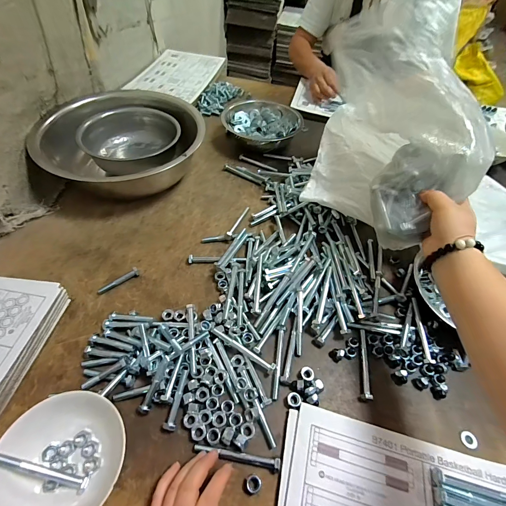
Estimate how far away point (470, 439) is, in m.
0.382
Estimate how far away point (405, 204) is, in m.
0.368
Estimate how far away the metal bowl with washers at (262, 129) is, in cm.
77.6
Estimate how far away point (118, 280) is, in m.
0.495
